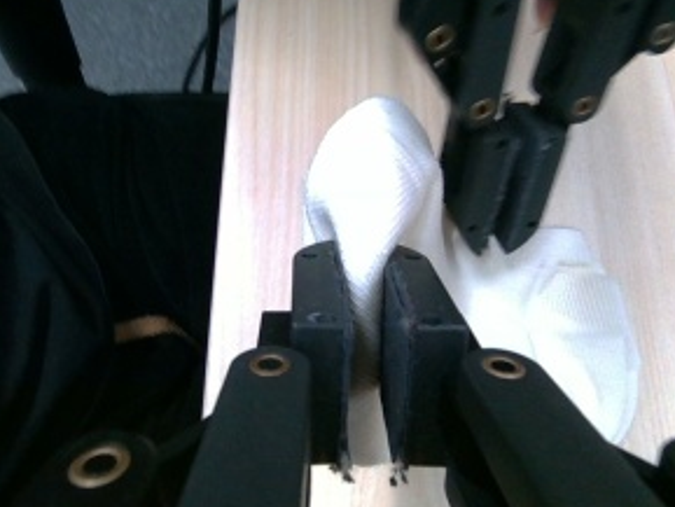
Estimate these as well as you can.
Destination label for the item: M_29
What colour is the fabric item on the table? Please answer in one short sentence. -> The fabric item is white.
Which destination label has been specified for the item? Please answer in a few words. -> M_29
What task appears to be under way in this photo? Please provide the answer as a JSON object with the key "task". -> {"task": "handling a piece of fabric with two grippers"}
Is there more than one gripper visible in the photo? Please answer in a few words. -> Yes, there is.
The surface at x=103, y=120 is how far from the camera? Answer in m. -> 0.322 m.
